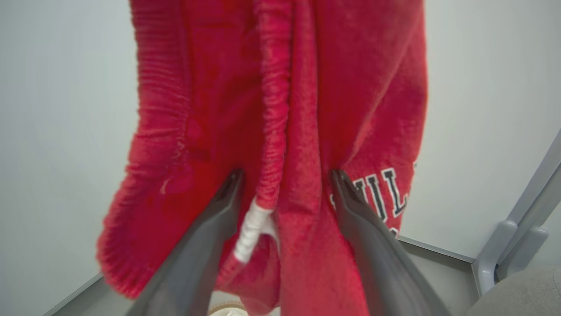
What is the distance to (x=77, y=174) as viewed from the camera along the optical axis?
0.468m

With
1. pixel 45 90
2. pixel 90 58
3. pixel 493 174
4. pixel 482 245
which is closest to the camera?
pixel 45 90

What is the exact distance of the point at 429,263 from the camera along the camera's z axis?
67.0cm

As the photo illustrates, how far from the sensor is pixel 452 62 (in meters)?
0.453

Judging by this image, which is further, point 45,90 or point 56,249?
point 56,249

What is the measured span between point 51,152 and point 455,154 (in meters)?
0.908

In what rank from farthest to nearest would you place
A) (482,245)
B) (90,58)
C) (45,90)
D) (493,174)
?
(482,245)
(493,174)
(90,58)
(45,90)

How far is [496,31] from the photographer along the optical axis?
1.311 feet

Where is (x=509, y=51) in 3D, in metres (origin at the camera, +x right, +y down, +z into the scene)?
(0.459, -0.214, 0.402)

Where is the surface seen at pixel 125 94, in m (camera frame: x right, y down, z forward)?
(-0.380, -0.156, 0.518)

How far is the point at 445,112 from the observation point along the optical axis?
1.627 ft

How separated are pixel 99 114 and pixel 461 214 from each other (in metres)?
0.945

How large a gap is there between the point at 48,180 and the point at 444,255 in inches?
43.11

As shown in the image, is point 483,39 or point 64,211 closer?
point 483,39

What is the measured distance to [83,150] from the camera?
0.468m

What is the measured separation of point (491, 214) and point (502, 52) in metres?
0.393

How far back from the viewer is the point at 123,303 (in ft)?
1.850

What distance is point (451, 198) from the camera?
564 mm

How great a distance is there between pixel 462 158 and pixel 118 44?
0.865m

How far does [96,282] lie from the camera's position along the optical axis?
0.611 metres

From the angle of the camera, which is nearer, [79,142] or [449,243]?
[79,142]

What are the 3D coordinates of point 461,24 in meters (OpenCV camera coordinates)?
(0.373, -0.274, 0.419)

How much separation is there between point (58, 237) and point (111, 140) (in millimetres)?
243
